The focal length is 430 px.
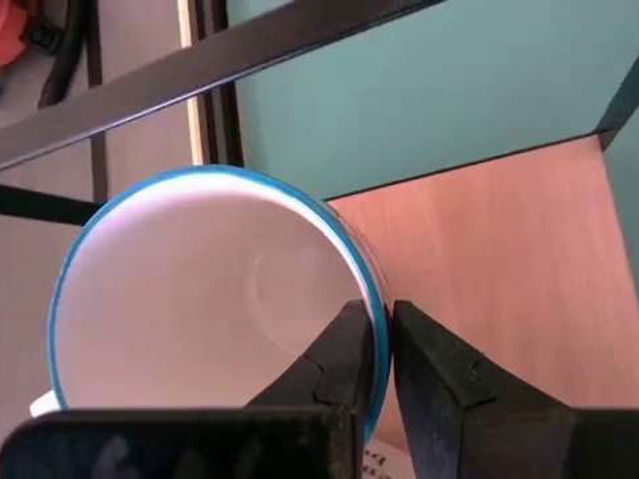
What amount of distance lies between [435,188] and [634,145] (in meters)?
0.107

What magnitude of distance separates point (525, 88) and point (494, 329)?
0.136 metres

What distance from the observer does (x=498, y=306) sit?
184 mm

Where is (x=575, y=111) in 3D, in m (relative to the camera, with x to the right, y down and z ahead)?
(0.135, -0.068, 0.220)

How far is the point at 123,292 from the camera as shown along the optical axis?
0.127 meters

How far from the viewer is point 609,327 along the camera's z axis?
16.7cm

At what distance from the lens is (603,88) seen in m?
0.215

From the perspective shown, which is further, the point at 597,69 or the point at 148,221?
the point at 597,69

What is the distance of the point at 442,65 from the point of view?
0.251 meters

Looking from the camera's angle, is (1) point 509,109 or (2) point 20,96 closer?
(1) point 509,109

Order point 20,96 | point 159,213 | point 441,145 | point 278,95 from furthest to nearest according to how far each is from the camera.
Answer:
point 20,96, point 278,95, point 441,145, point 159,213

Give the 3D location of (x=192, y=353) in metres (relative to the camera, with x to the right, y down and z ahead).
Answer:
(-0.041, 0.037, 0.141)

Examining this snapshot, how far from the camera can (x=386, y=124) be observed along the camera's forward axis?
0.864 ft

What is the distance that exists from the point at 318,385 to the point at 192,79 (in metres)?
0.074

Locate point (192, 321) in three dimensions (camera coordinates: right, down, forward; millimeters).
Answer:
(-41, 27, 143)

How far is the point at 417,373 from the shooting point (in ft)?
0.249

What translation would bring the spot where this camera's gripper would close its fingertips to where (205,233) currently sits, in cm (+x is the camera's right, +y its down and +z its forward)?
(-5.0, -2.2, 2.4)

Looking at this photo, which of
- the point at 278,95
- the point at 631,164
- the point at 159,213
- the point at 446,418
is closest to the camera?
the point at 446,418

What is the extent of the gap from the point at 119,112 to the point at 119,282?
0.048m

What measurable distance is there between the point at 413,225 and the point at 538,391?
0.475 ft

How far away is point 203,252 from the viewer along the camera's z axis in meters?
0.138

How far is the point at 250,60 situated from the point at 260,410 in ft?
0.258

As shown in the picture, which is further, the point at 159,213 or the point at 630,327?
the point at 630,327

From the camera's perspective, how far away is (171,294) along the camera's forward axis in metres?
0.137

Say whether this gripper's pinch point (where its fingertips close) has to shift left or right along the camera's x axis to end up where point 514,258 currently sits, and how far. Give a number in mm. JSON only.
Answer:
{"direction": "right", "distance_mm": 69}

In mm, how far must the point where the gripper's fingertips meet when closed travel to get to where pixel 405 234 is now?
101

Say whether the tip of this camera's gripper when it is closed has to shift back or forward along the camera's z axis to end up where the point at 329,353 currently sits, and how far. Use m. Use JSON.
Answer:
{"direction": "back", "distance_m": 0.034}
